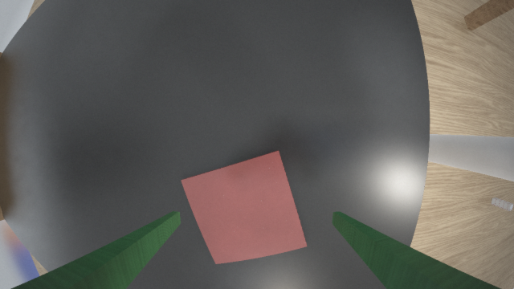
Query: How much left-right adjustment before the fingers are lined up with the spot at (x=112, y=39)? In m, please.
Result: About 0.209 metres to the left.
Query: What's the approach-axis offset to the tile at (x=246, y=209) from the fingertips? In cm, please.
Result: It's 6.7 centimetres.
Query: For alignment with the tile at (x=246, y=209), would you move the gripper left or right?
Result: Going by the photo, left.
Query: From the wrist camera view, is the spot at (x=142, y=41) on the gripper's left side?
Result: Yes
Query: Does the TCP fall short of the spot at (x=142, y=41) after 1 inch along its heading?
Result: Yes
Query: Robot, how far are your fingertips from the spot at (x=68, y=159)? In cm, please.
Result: My estimate: 33.9 centimetres.
